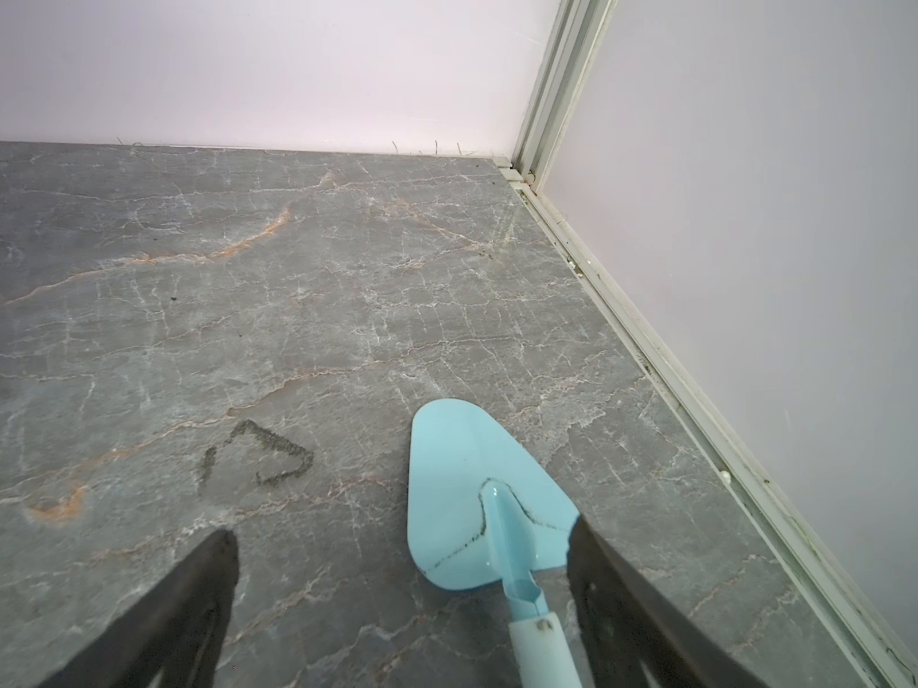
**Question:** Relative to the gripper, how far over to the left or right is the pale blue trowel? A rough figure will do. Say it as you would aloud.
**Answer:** Four centimetres right.

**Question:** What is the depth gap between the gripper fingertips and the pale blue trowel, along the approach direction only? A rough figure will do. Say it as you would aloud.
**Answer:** Four centimetres.

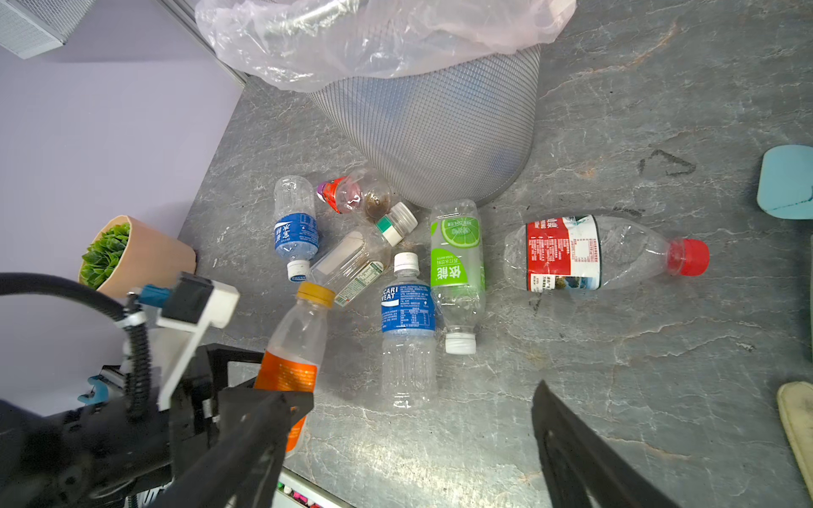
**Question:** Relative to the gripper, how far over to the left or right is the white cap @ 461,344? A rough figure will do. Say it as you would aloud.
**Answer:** Six centimetres right.

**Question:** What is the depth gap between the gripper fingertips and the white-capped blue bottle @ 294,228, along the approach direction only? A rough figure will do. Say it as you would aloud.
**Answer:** Thirty-three centimetres.

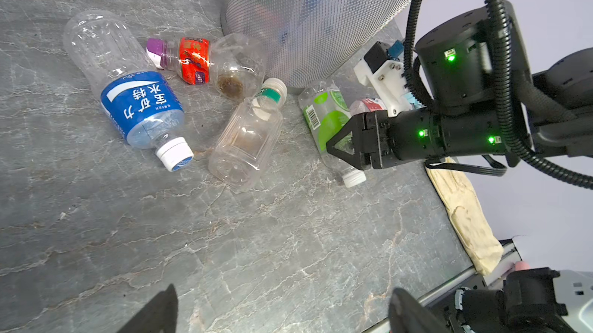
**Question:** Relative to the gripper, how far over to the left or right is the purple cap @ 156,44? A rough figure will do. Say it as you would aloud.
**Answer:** Fourteen centimetres left.

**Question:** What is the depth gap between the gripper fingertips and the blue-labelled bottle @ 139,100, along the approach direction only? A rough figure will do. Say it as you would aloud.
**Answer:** Eighteen centimetres.

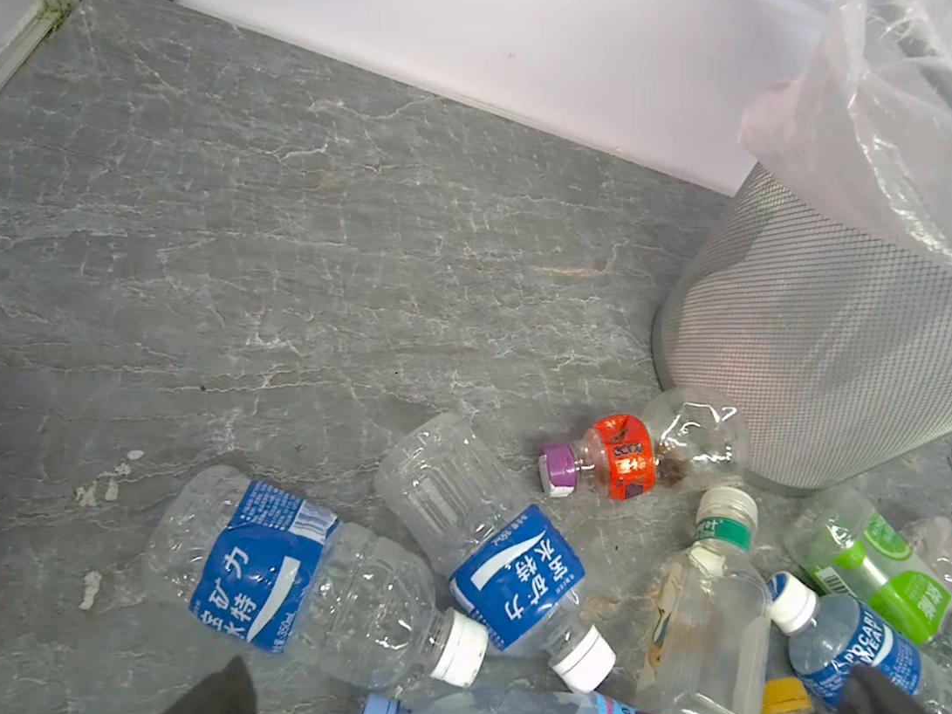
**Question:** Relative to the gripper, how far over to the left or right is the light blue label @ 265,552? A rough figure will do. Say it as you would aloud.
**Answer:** Twelve centimetres left.

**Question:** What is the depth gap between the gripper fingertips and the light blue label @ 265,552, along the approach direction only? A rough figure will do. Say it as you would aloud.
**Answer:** Fifteen centimetres.

